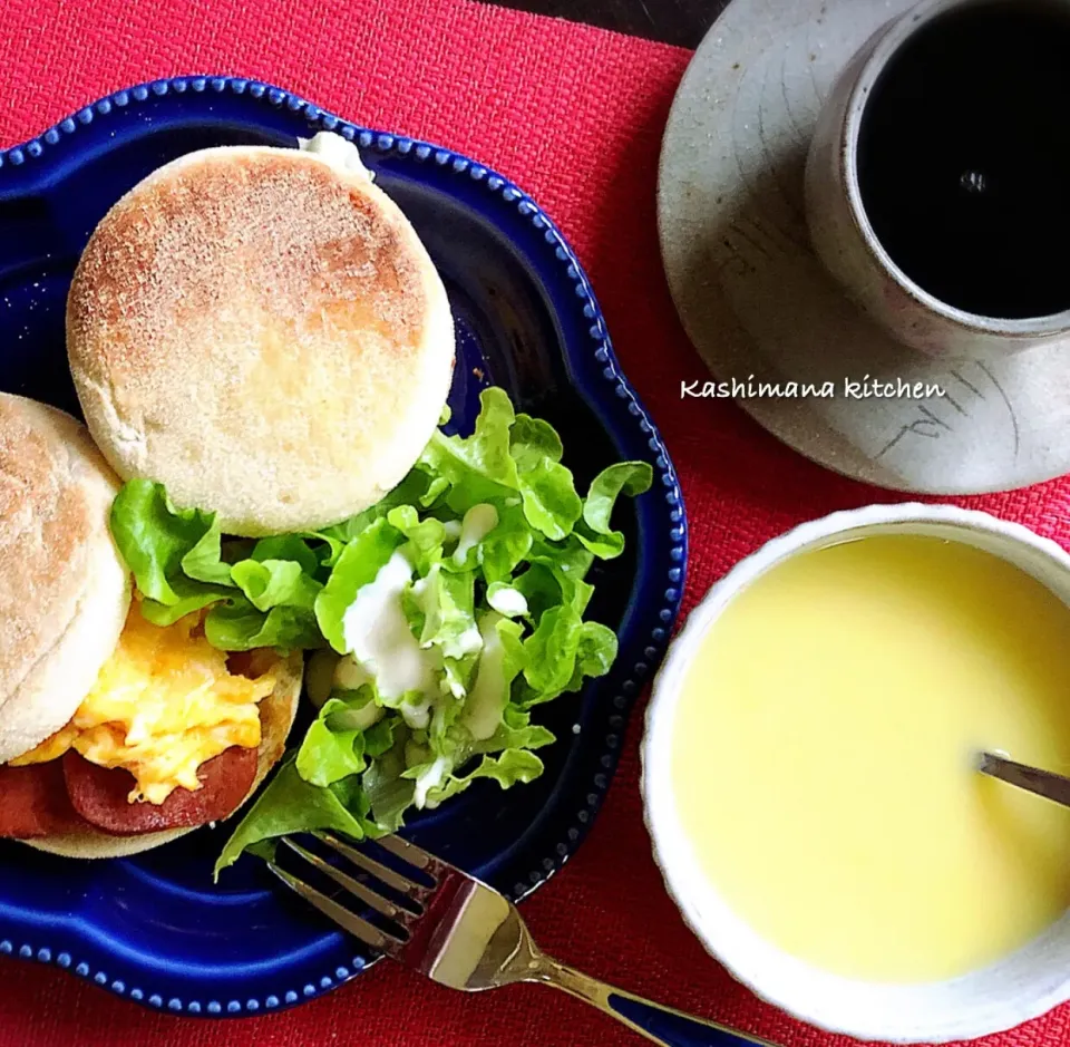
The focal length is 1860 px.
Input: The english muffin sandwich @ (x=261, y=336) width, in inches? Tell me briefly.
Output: The english muffin sandwich @ (x=261, y=336) is approximately 3.6 inches in width.
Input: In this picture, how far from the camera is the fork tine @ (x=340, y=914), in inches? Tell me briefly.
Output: Along the camera's viewing axis, the fork tine @ (x=340, y=914) is 18.6 inches out.
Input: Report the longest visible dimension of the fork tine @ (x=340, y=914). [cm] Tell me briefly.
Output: The longest side of the fork tine @ (x=340, y=914) is approximately 3.9 centimeters.
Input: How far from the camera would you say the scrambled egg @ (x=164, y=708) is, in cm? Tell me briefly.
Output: Seen from the camera, the scrambled egg @ (x=164, y=708) lies at a depth of 43.7 centimeters.
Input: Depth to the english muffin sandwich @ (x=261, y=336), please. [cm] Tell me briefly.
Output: Seen from the camera, the english muffin sandwich @ (x=261, y=336) lies at a depth of 42.6 centimeters.
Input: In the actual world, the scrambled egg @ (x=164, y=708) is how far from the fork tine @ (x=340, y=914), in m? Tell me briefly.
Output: The fork tine @ (x=340, y=914) lies at a distance from the scrambled egg @ (x=164, y=708) of about 0.075 meters.
